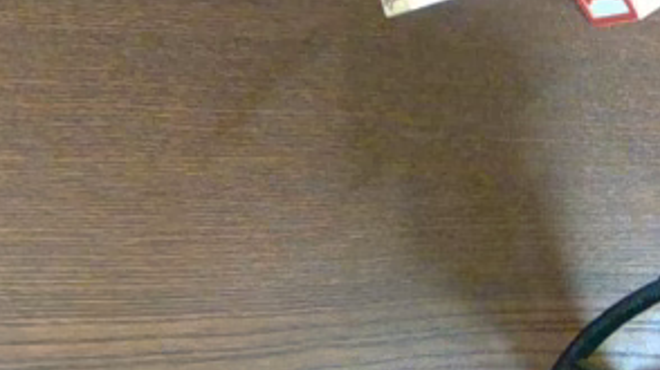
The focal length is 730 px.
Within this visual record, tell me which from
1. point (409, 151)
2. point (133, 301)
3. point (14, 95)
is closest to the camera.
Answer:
point (14, 95)

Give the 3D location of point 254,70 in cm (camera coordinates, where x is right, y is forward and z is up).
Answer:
(-3.0, 28.4, 4.5)

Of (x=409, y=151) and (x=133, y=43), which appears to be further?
(x=409, y=151)

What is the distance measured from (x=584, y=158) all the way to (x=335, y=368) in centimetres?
13.4

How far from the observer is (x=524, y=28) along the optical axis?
1.014ft

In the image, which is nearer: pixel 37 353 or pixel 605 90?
pixel 37 353

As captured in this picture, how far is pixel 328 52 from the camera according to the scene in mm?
291

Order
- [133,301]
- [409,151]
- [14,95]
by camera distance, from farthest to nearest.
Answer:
[409,151] → [133,301] → [14,95]

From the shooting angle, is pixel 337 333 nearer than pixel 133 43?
No

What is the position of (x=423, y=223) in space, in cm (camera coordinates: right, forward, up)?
(3.6, 30.8, -1.5)

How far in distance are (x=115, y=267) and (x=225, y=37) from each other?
3.96 inches

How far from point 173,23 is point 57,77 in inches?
1.96

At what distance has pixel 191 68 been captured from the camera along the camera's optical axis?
27.8cm

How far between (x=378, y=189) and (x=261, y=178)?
0.156 feet

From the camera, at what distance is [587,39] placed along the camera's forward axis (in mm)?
316

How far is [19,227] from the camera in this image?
269 mm

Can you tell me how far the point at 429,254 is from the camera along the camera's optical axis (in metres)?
0.311

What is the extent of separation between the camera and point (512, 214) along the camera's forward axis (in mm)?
317

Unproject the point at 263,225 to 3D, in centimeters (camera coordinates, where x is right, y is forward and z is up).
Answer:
(-2.7, 29.2, -1.6)

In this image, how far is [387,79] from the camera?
298 mm

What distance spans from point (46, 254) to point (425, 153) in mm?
157

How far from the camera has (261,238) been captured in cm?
29.3
